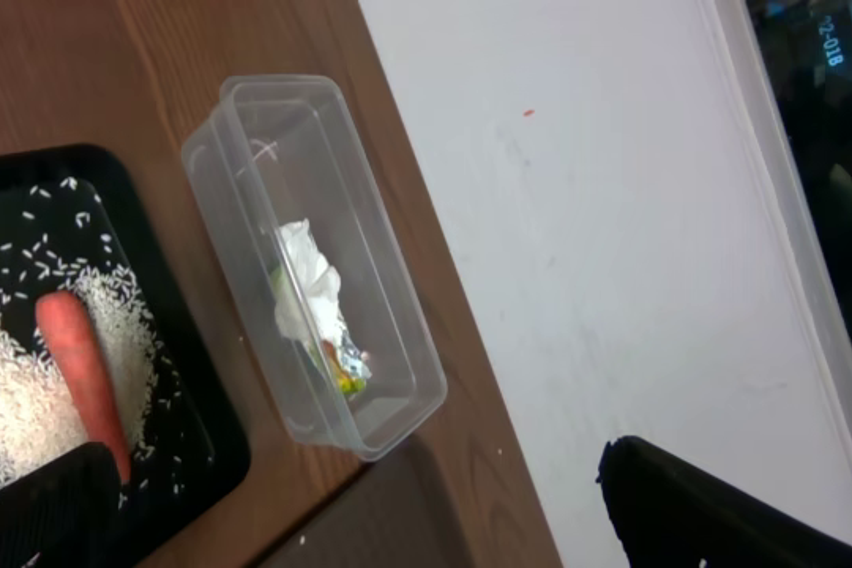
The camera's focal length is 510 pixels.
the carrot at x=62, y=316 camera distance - 33 centimeters
